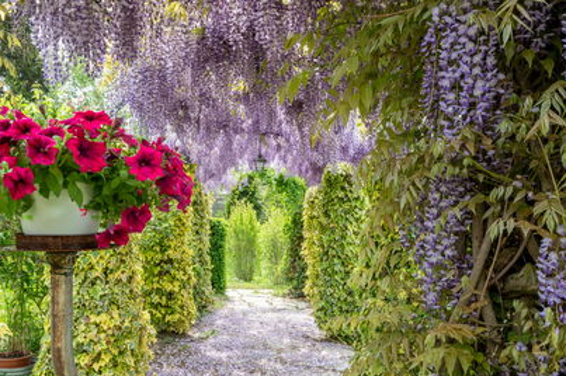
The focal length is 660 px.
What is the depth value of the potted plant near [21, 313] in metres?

4.51 meters.

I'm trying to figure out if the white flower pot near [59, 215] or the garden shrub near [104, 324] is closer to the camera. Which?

The white flower pot.

